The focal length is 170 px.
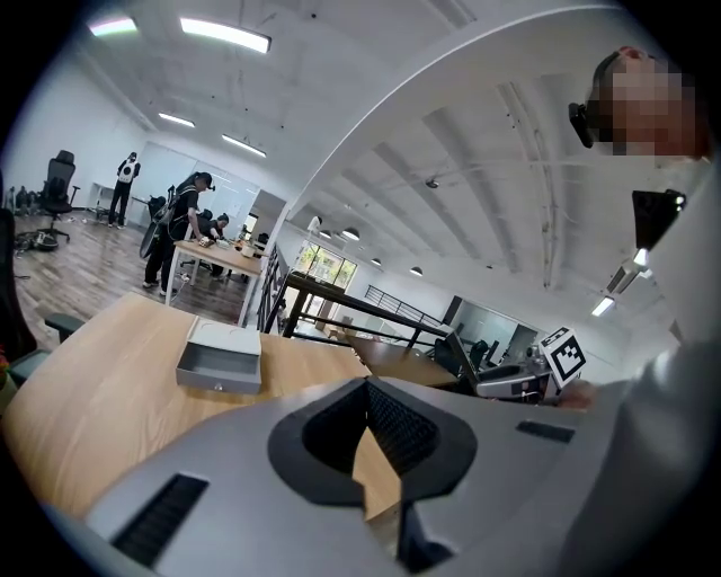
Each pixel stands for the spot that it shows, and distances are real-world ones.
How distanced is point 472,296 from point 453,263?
1396 mm

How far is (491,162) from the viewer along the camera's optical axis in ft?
5.972

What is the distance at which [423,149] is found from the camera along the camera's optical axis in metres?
2.280

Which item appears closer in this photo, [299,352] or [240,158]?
[299,352]

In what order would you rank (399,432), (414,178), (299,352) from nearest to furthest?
(399,432)
(299,352)
(414,178)

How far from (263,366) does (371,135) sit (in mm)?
1514

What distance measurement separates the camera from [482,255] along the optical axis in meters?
4.611

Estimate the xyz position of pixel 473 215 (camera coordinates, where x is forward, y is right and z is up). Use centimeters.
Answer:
(324.8, 248.9, 170.2)

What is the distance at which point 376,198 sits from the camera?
417.2cm

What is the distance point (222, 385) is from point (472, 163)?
140.49 inches

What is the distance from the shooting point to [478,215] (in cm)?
316.6

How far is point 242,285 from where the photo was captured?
308.7 cm

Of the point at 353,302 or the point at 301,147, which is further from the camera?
the point at 301,147

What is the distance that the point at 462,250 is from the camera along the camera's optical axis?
498.8cm

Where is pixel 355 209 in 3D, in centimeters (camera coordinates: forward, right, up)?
(528.1, -24.7, 271.9)

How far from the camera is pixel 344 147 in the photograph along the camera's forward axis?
47.02 inches

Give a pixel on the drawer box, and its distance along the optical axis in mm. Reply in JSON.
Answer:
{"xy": [217, 356], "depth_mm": 434}

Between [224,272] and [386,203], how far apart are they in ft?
14.202
